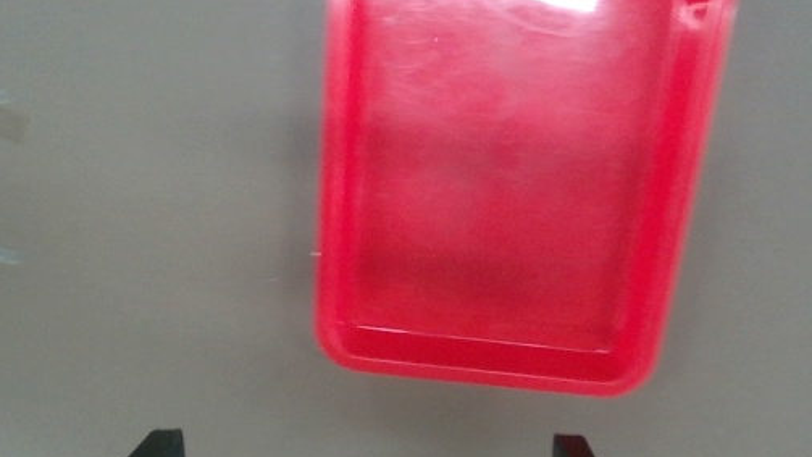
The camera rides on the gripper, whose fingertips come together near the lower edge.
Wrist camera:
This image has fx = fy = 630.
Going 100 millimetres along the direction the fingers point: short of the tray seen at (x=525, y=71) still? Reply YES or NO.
YES
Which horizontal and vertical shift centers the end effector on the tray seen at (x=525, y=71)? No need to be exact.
Right 92 millimetres, up 133 millimetres
